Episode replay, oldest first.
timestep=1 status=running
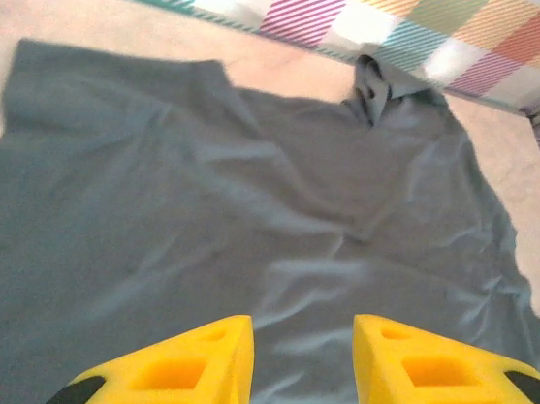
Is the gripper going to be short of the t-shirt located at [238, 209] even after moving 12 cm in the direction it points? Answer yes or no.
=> yes
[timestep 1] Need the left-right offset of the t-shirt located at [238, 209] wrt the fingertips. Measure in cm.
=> Close to 6.2 cm left.
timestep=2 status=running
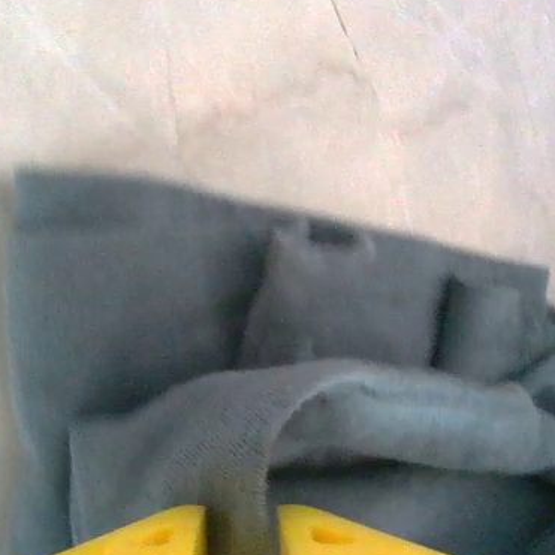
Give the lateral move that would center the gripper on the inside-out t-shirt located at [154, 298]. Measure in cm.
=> Looks like 1.9 cm left.
